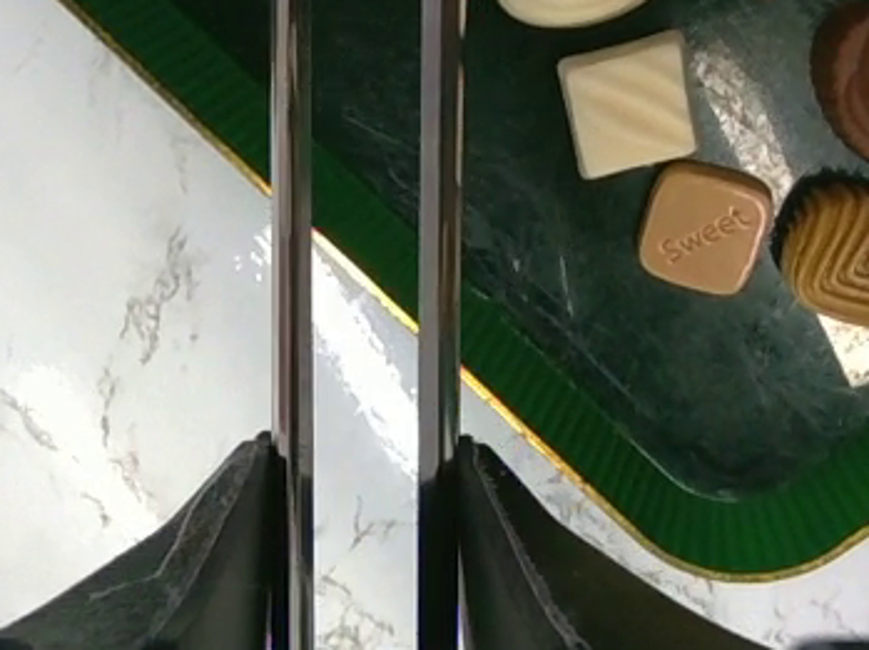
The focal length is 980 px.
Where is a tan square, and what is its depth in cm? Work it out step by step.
Location: (710, 212)
Edge pixels: (691, 286), (721, 168)
Apparent span = √((721 - 691)² + (286 - 168)²) = 122 px
Real span ≈ 2.6 cm
Depth = focal length · real span / apparent span = 980 · 2.6 / 122 = 20.9 cm
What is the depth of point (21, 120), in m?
0.253
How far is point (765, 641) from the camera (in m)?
0.255
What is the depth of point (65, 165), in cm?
25.4
